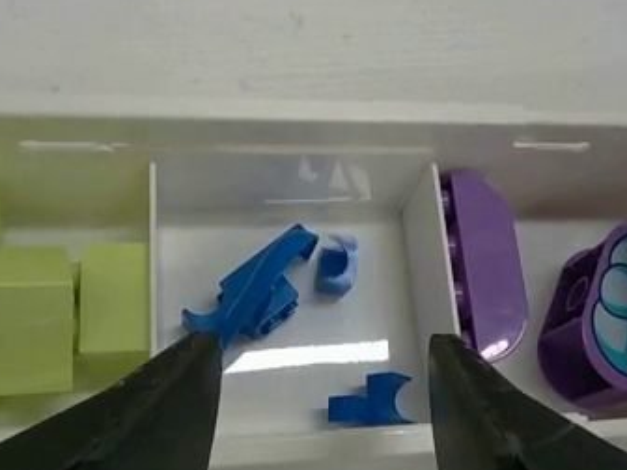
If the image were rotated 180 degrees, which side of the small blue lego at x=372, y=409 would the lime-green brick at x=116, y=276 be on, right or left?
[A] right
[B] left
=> A
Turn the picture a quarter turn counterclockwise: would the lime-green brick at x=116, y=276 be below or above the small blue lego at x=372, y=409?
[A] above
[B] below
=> B
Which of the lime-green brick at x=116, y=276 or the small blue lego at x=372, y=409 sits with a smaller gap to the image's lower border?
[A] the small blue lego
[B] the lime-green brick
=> A
